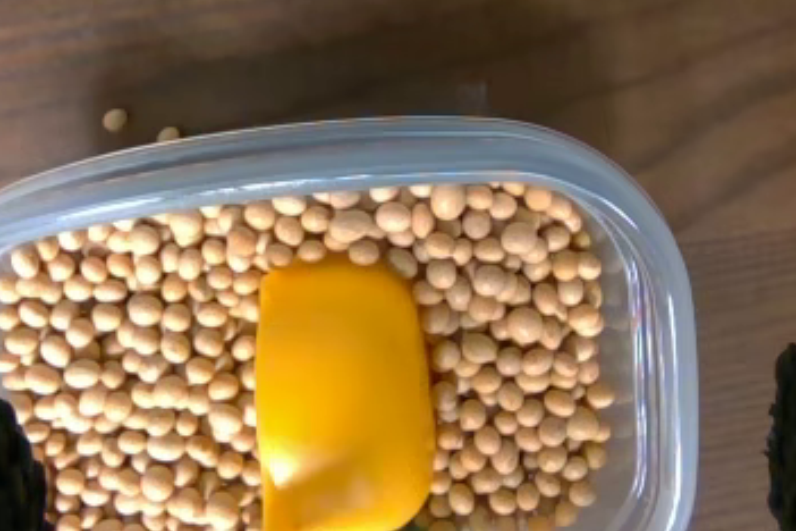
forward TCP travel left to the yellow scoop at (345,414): 1.8 inches
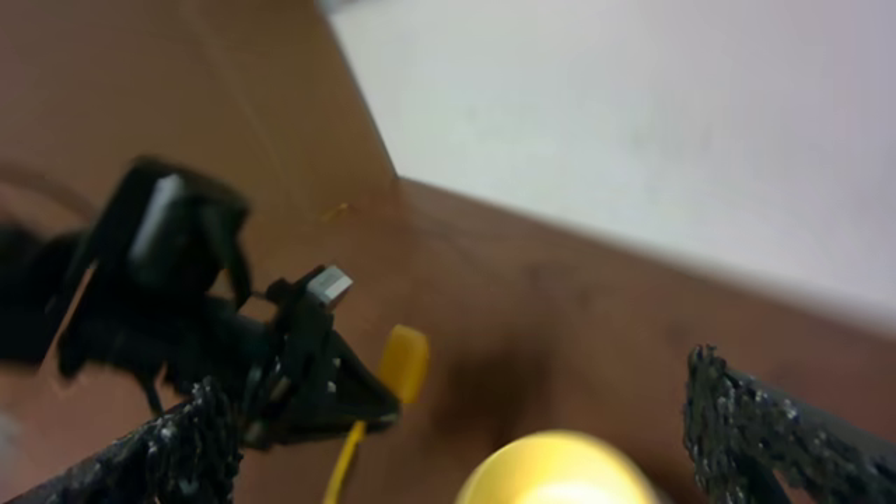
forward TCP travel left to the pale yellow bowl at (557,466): 5.7 inches
